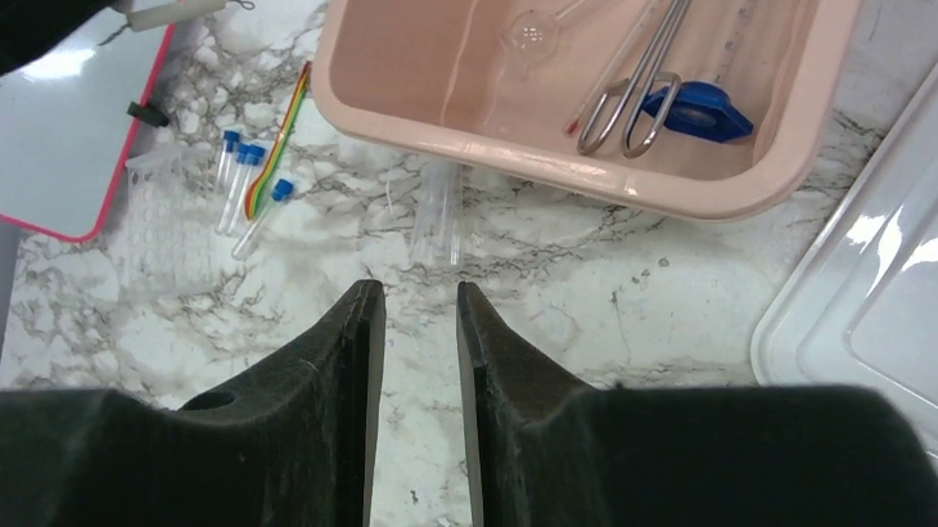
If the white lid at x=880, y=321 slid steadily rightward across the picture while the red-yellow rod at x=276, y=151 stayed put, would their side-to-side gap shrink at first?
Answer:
no
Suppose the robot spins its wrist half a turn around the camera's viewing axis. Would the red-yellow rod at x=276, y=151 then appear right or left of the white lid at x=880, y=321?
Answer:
right
